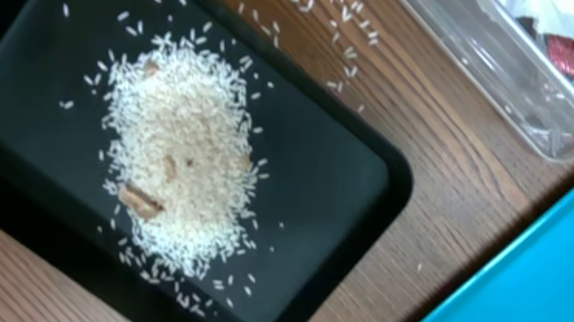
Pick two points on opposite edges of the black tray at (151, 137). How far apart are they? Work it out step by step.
True span ~ 20.7 cm
Edges: (60, 268), (237, 16)
Apparent span = sqrt((237 - 60)**2 + (268 - 16)**2) = 308 px
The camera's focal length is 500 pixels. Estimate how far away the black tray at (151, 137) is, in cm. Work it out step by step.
Distance = focal length * true span / apparent span = 500 * 20.7 / 308 = 33.6 cm
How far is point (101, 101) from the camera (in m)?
0.322
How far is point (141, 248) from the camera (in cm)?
34.2
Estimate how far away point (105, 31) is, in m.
0.314
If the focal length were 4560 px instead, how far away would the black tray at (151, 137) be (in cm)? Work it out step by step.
Distance = focal length * true span / apparent span = 4560 * 20.7 / 308 = 306.5 cm
